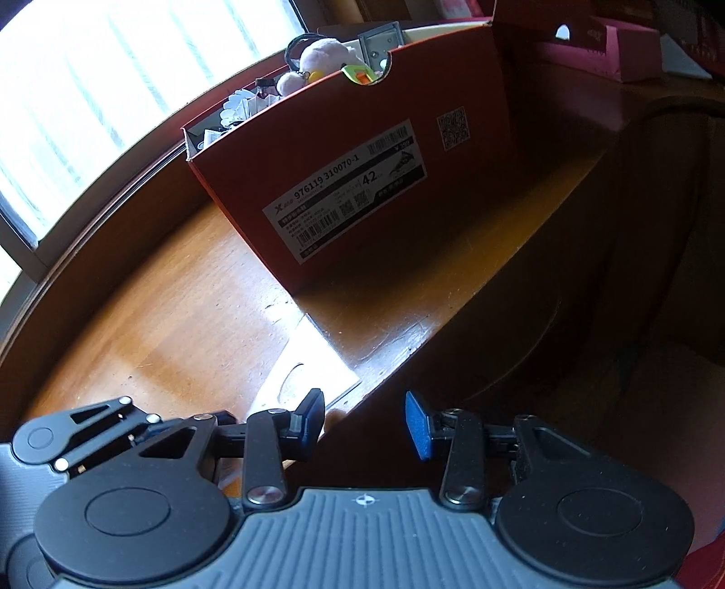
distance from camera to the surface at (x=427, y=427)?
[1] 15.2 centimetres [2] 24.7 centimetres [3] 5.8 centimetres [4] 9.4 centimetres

[4]

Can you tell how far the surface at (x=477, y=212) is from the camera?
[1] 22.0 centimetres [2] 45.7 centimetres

[1]

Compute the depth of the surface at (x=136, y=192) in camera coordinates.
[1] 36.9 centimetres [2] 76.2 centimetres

[1]

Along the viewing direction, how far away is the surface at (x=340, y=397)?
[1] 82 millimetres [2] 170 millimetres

[2]

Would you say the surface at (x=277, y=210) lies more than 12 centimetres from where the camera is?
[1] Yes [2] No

[1]

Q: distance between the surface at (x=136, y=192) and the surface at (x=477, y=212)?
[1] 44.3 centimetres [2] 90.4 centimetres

[1]

